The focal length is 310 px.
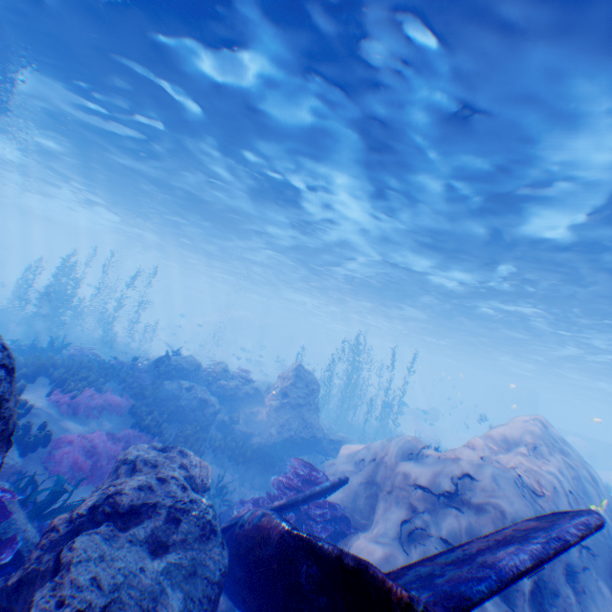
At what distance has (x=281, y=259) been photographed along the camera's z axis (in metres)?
27.6

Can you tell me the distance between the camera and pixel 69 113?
48.9 ft

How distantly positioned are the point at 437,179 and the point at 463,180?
0.87 m

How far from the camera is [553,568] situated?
552 cm

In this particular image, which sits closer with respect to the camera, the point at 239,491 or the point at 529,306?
the point at 239,491

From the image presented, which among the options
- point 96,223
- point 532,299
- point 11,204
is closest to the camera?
point 532,299

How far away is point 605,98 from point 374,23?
5602 mm

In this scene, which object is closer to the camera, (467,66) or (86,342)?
(467,66)

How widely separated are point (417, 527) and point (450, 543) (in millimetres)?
658

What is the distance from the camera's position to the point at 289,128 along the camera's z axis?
11188 millimetres

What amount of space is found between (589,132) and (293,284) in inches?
1158

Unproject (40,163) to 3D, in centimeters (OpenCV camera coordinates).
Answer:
(-1986, -1070, 2291)

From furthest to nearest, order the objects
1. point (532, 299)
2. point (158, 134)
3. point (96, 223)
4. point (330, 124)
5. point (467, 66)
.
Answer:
point (96, 223) → point (532, 299) → point (158, 134) → point (330, 124) → point (467, 66)

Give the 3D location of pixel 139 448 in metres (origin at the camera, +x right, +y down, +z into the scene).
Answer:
(-3.30, 2.81, 6.06)

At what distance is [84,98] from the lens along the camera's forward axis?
13.4m

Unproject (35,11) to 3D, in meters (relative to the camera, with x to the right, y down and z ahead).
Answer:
(-8.56, -9.32, 9.70)

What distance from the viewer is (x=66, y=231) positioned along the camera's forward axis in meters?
51.1

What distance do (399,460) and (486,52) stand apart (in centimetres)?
1042

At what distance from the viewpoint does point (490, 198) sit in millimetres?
11422

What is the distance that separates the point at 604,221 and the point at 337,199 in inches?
398

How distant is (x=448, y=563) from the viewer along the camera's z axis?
271 cm

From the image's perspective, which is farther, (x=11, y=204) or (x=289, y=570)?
(x=11, y=204)

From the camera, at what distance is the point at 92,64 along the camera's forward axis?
11.2m
